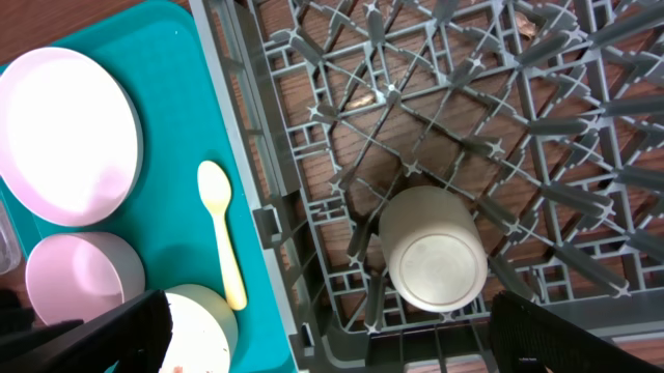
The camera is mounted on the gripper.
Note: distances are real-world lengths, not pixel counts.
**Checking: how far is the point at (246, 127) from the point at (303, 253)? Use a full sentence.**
The distance separating the point at (246, 127) and the point at (303, 253) is roughly 118 millimetres.

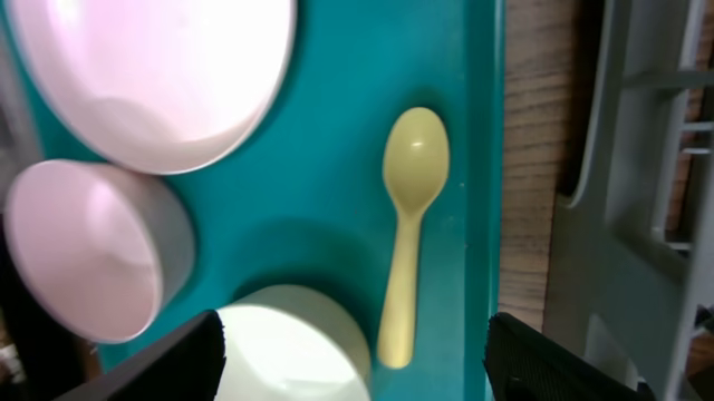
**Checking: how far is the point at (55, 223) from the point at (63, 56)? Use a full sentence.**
The distance separating the point at (55, 223) and the point at (63, 56) is roughly 114 millimetres.

